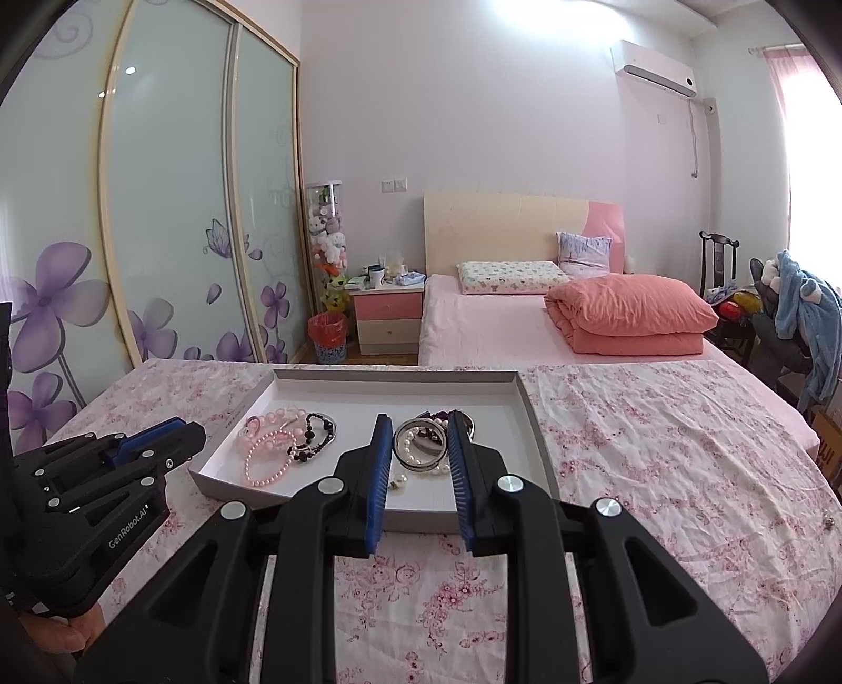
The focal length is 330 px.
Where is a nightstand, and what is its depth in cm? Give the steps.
Pixel: (387, 312)
Opposite edges: (386, 284), (388, 354)
Apparent size = √((388 - 386)² + (354 - 284)²) = 70 px
Real size ≈ 46.5 cm
Depth = focal length × real size / apparent size = 330 × 46.5 / 70 = 219.2 cm
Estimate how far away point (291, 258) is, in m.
2.04
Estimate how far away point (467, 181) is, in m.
2.03
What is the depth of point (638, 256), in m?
2.13
